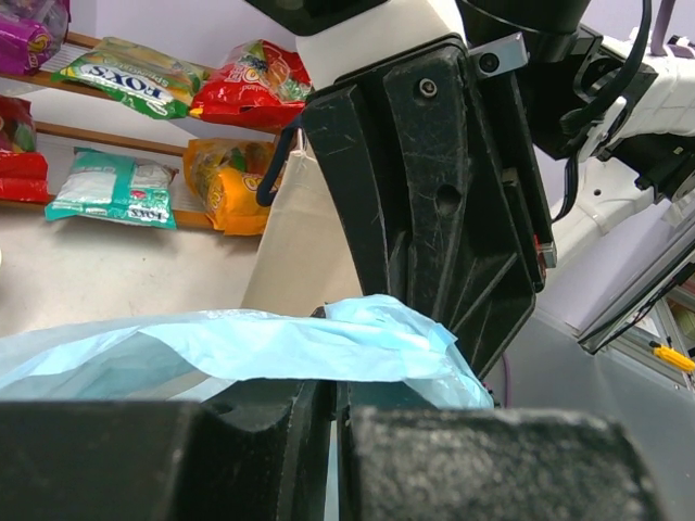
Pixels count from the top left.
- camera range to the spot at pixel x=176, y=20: 32 inches
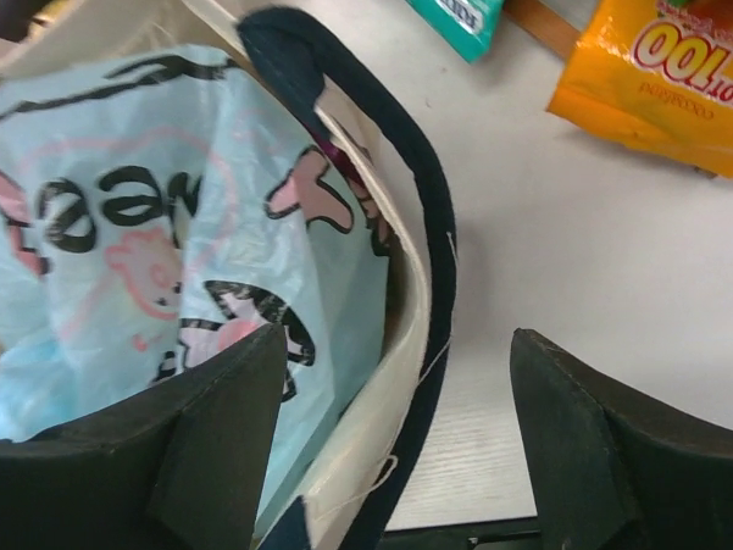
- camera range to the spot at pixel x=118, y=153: 7 inches
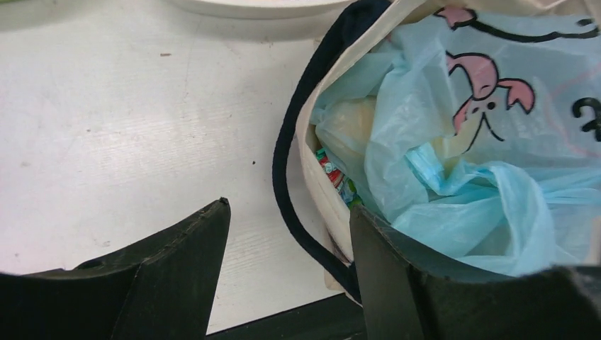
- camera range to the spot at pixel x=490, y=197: 9 inches
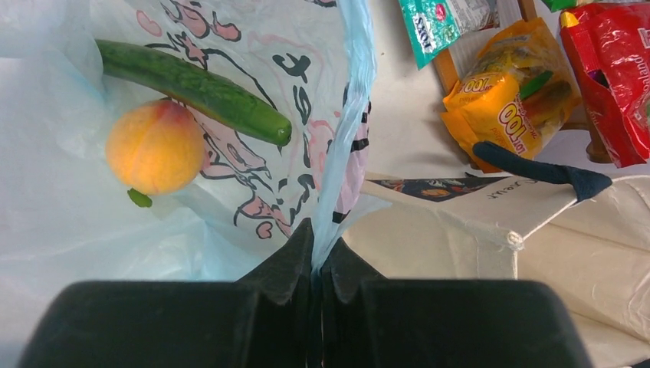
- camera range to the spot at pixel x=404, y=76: 17 inches
